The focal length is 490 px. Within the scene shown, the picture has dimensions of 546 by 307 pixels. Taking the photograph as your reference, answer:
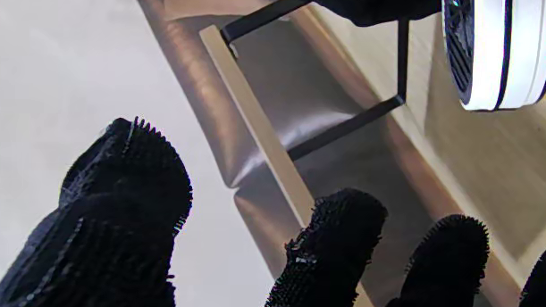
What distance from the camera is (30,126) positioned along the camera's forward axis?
2.100ft

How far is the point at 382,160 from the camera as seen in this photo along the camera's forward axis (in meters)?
0.56

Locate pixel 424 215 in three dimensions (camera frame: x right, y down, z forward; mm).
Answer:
(168, 69, 524)

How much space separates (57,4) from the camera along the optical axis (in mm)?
728

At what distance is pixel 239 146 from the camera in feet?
1.95

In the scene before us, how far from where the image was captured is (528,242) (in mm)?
384

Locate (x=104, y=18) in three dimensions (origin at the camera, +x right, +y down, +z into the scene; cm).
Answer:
(-23.0, -18.6, 71.5)

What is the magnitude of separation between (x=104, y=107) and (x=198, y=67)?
129 mm

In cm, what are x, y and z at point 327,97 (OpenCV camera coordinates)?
(7.1, -7.1, 62.3)

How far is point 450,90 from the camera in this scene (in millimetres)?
393

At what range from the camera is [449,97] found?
39.9 centimetres

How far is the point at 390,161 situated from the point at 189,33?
1.076 ft

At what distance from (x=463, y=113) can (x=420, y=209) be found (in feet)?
0.55

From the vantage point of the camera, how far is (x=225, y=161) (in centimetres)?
59.1

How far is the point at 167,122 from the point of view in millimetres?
632

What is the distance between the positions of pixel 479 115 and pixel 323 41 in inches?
13.06

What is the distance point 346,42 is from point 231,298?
1.119 ft

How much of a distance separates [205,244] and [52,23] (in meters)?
0.40
